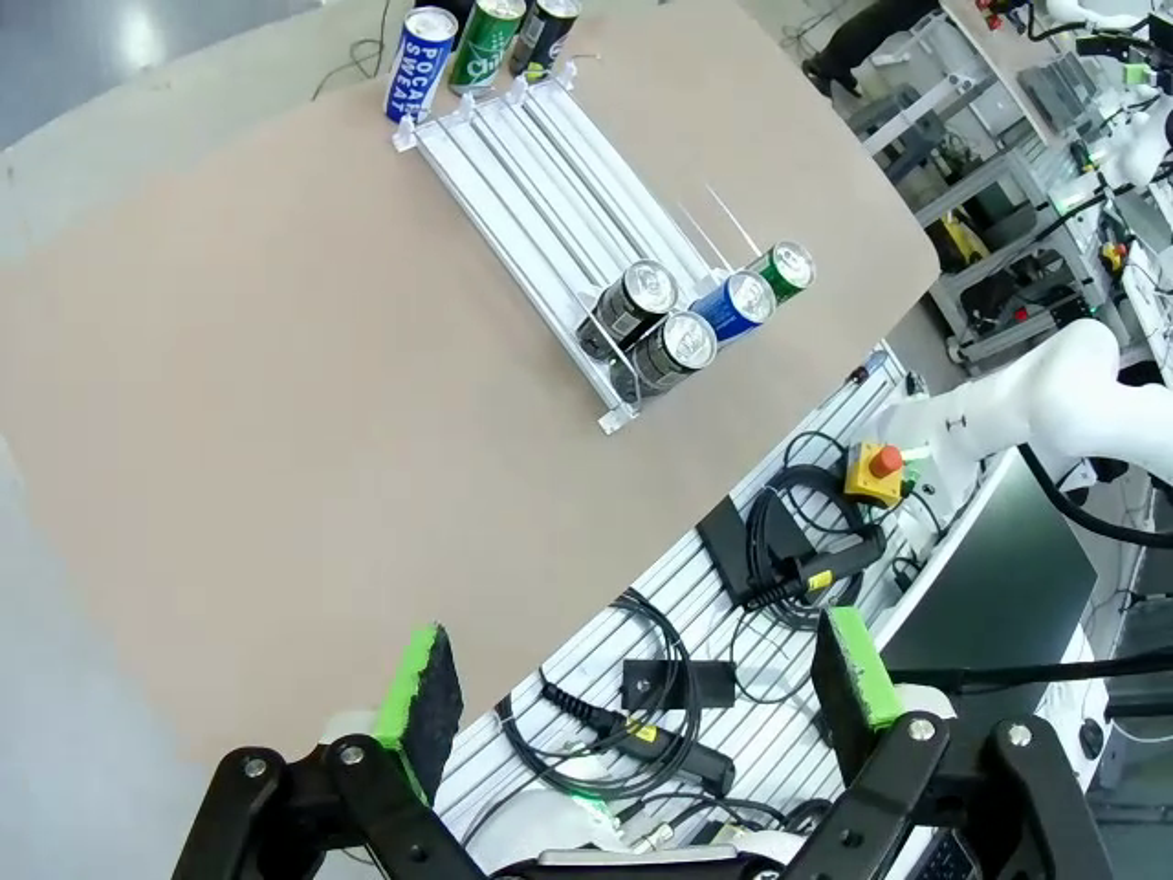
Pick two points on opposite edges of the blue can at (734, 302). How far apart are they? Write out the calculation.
Physical span ~ 4.8 cm
Edges: (721, 284), (754, 328)
Span in pixels = sqrt((754 - 721)**2 + (328 - 284)**2) = 55 px
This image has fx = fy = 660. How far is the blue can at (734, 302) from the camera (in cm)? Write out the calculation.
Depth = focal length * physical span / span in pixels = 660 * 4.8 / 55 = 57.6 cm
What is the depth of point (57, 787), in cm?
43.8
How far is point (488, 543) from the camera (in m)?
0.570
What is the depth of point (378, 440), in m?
0.552
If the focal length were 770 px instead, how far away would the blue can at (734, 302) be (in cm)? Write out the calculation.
Depth = focal length * physical span / span in pixels = 770 * 4.8 / 55 = 67.2 cm
